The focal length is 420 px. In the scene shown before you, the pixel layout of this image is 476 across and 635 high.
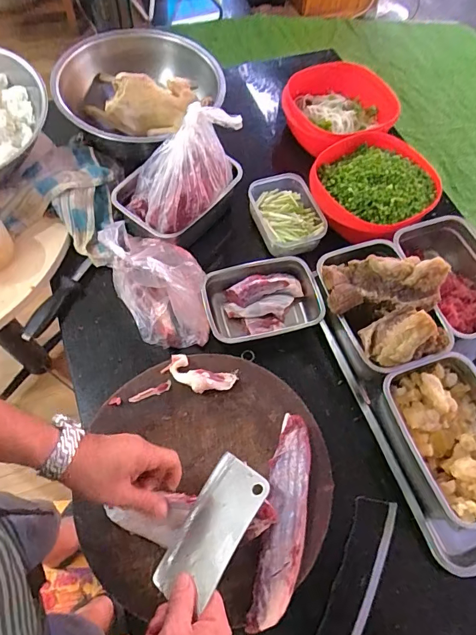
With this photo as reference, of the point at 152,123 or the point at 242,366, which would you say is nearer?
the point at 242,366

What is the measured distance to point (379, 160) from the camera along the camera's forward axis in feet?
2.494

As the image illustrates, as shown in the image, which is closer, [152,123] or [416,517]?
[416,517]

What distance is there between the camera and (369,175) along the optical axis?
2.433 ft

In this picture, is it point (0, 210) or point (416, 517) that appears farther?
point (0, 210)

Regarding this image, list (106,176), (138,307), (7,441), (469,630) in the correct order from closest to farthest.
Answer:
1. (7,441)
2. (469,630)
3. (138,307)
4. (106,176)

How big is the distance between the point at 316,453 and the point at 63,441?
1.039 ft

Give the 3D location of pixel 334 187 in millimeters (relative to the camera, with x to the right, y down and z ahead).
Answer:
(175, -234, 758)

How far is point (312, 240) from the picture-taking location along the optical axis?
73.0cm

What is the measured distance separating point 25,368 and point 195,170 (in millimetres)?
908

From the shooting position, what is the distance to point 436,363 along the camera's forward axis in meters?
0.605

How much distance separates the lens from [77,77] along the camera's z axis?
0.865 meters

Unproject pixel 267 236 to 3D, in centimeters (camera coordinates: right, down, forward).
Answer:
(5.3, -14.3, 74.6)

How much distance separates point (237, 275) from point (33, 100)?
502mm

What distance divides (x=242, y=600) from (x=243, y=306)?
39.5 cm

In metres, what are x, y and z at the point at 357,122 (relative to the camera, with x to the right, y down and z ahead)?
(0.251, -0.409, 0.880)

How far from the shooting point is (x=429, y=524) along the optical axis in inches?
22.59

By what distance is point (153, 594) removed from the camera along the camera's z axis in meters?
0.489

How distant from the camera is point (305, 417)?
587mm

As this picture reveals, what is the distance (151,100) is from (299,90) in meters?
0.330

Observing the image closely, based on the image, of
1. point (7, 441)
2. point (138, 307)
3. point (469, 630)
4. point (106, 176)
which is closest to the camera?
point (7, 441)

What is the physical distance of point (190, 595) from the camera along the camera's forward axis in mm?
425

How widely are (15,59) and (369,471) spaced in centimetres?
91.2
